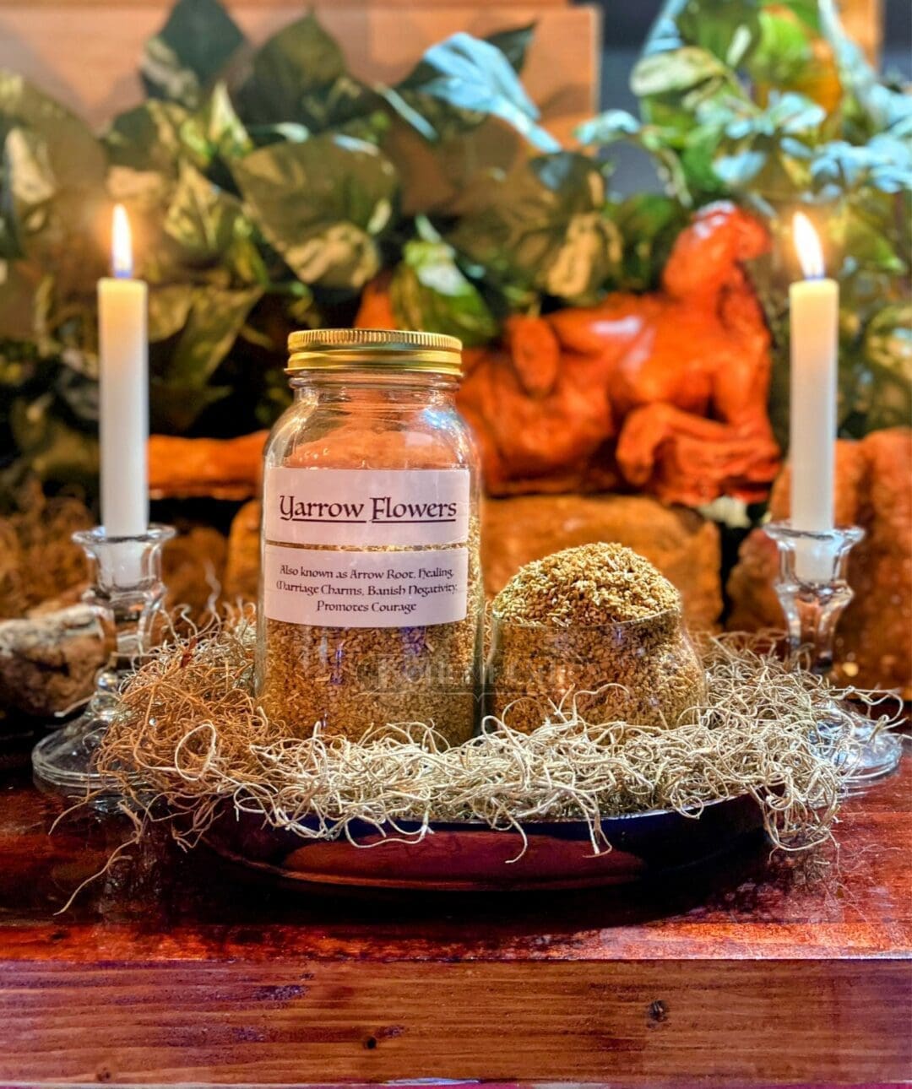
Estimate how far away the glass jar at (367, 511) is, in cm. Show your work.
Edge pixels: (375, 331), (359, 737)
True size ≈ 23.4 cm
Size in the image = √((375 - 359)² + (737 - 331)²) = 406 px
Focal length ≈ 970 px
Distance from the camera = focal length · true size / size in the image = 970 · 23.4 / 406 = 55.9 cm
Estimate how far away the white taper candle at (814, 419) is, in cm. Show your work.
Edge pixels: (814, 228), (814, 583)
True size ≈ 27.1 cm
Size in the image = 583 - 228 = 355 px
Distance from the camera = focal length · true size / size in the image = 970 · 27.1 / 355 = 74.0 cm
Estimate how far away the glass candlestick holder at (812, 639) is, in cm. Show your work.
Edge pixels: (806, 531), (854, 790)
True size ≈ 20.1 cm
Size in the image = √((854 - 806)² + (790 - 531)²) = 263 px
Distance from the camera = focal length · true size / size in the image = 970 · 20.1 / 263 = 74.1 cm
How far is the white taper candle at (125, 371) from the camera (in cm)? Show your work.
Edge pixels: (121, 204), (125, 538)
True size ≈ 25.2 cm
Size in the image = √((125 - 121)² + (538 - 204)²) = 334 px
Distance from the camera = focal length · true size / size in the image = 970 · 25.2 / 334 = 73.2 cm
